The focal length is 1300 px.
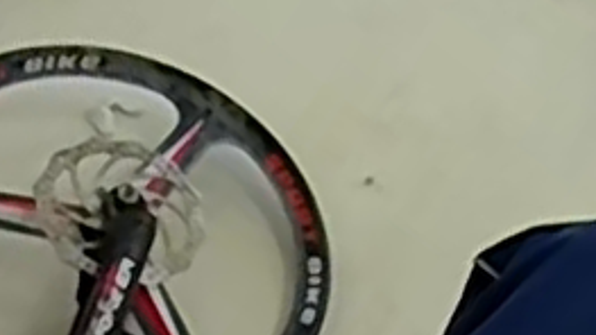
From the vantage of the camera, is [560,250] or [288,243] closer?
[560,250]

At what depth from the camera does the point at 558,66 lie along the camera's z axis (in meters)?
1.464

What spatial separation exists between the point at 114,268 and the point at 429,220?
36.4 centimetres

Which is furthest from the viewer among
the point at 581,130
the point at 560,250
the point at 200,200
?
the point at 581,130

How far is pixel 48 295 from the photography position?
1.234 m

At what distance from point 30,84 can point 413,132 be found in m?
0.396

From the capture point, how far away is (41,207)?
3.654 ft

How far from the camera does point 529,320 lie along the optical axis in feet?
1.912

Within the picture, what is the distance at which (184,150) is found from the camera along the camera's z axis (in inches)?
49.37

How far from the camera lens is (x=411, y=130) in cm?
136.1

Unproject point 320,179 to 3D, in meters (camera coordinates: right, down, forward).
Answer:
(0.023, 0.012, 1.287)

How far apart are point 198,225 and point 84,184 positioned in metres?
0.108

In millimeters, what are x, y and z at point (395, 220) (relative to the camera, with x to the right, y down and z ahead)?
(96, 52, 1276)

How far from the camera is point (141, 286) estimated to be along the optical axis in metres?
1.099

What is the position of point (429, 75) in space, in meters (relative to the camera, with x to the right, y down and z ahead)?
(0.145, -0.101, 1.425)

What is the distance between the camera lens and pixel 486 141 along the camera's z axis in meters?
1.361

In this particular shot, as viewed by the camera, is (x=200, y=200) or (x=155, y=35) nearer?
(x=200, y=200)

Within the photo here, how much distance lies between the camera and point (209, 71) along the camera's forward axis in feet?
4.534

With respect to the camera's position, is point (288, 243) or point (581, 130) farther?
point (581, 130)

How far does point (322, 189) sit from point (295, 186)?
1.09 inches

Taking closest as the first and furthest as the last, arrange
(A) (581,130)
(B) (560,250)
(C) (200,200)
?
(B) (560,250)
(C) (200,200)
(A) (581,130)

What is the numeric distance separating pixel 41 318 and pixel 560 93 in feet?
1.999

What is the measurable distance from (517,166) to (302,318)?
0.998 ft
